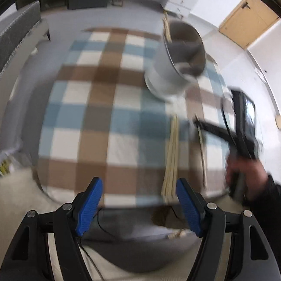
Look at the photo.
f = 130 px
the depth at the cloth at pixel 96,108, in centimetres? No need to be exact. -> 28 cm
the depth at the surface at 80,49, in centimetres? No need to be exact. -> 31 cm
distance from camera to the surface at 195,100, in centimetres? No need to be exact. -> 36 cm
What's the depth to the surface at 78,188, in centimetres? No need to be exact. -> 23 cm
Check which of the utensil holder at pixel 172,71 and the single chopstick at pixel 203,158 is farther from the camera. -> the single chopstick
Which is nearer to us in this shot, the surface at 140,110 or the surface at 215,57? -> the surface at 140,110
